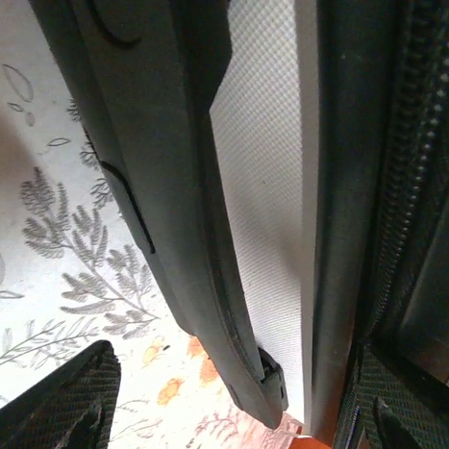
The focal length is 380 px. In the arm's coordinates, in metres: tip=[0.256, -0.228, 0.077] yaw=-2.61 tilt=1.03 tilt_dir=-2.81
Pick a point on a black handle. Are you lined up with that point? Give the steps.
Black handle: pixel (162, 192)
Spot straight below the gripper: (46, 257)
Error right in the picture ≈ -0.005 m (as if seen from straight overhead; perspective puts the point's pixel right of the landing spot)
Error up in the picture ≈ 0.047 m
Picture right, in the arm's axes = (cos(yaw), sin(yaw)) = (cos(-2.61), sin(-2.61)) = (-0.862, -0.507)
Picture up, in the arm's axes = (-sin(yaw), cos(yaw)) = (0.507, -0.862)
Move = error right × picture right + error up × picture up = -0.005 × (-0.862, -0.507) + 0.047 × (0.507, -0.862) = (0.028, -0.038) m
Goal = tip + move = (0.256, -0.228) + (0.028, -0.038) = (0.284, -0.266) m
Distance to move = √(0.028² + (-0.038)²) = 0.047 m
Lined up (within 0.02 m)? 0.047 ≥ 0.02, so no
